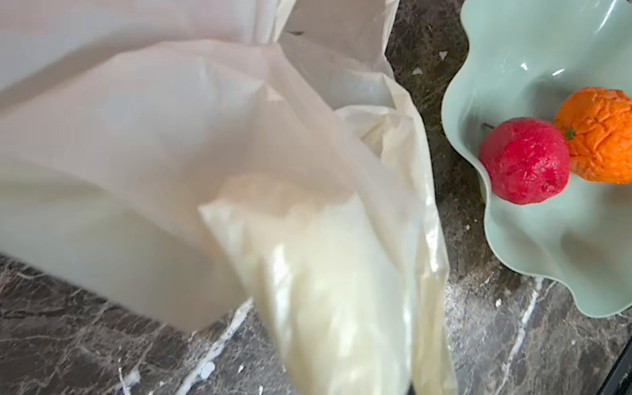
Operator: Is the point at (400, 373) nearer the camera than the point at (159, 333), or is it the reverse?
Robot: The point at (400, 373).
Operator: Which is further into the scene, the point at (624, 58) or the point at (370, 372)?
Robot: The point at (624, 58).
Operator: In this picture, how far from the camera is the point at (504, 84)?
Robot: Around 33.8 cm.
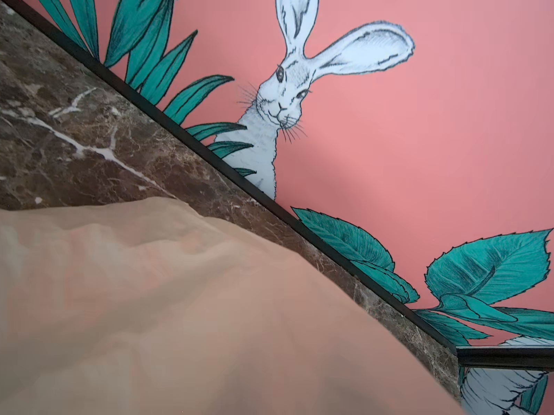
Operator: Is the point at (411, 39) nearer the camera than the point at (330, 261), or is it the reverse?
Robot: The point at (411, 39).
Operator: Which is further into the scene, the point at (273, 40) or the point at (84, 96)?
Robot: The point at (84, 96).
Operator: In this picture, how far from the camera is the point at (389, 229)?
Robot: Around 38.2 cm.
